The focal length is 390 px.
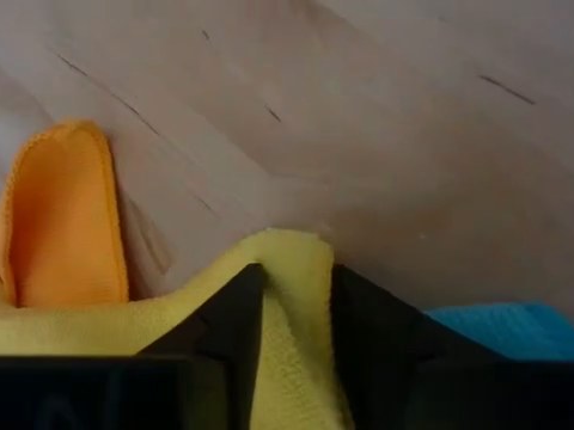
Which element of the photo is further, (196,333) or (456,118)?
(456,118)

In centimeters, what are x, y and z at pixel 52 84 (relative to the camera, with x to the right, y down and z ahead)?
(-10.2, -5.7, 16.2)

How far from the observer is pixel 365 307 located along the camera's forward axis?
0.258 ft

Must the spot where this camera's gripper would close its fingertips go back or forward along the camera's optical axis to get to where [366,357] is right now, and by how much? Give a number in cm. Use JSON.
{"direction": "back", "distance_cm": 3.2}

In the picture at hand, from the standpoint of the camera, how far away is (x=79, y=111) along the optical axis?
15.7 cm

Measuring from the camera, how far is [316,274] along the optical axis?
107 millimetres

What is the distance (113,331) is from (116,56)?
0.335 ft

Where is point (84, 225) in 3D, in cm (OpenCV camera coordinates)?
(-8.2, 0.4, 15.1)

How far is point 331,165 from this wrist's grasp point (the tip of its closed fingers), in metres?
0.036

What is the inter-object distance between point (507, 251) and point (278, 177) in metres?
0.066

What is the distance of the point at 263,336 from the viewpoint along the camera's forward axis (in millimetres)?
107

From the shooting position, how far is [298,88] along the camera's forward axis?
0.115 metres

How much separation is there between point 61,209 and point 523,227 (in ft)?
0.521

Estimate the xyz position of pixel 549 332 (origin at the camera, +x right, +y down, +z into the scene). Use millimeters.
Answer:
(59, 27, 90)

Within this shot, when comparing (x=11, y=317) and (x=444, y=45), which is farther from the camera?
(x=11, y=317)

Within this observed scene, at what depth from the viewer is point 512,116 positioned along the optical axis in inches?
3.69

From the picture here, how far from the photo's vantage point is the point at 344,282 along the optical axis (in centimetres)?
9.3

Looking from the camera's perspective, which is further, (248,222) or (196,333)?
(248,222)

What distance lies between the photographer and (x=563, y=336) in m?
0.090

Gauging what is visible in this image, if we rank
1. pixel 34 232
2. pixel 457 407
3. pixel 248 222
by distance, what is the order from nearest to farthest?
pixel 457 407
pixel 248 222
pixel 34 232

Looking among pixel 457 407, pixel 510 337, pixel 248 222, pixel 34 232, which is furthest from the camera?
pixel 34 232

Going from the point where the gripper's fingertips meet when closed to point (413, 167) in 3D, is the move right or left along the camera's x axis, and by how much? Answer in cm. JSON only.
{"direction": "right", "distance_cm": 2.9}

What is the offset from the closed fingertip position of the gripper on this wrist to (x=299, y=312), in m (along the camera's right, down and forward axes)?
(-0.001, 0.006, -0.004)

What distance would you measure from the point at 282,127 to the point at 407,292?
0.199 feet

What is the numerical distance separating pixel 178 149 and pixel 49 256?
7.5cm

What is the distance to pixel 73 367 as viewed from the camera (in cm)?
3.3

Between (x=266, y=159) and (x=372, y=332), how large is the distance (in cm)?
6.8
